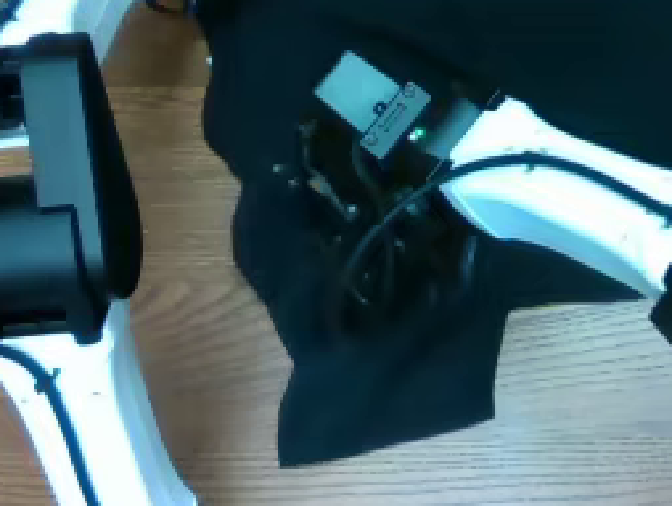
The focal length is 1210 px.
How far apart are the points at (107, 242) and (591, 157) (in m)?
0.227
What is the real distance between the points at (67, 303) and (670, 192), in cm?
27.6
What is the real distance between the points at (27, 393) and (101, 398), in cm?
3.4
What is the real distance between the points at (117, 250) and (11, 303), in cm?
5.2
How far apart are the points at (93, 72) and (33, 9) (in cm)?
6.2
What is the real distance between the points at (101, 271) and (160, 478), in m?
0.181
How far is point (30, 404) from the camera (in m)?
0.583
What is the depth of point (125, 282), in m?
0.556
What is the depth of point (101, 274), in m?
0.535
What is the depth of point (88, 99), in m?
0.525
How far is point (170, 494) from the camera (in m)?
0.672
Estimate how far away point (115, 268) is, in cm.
54.2
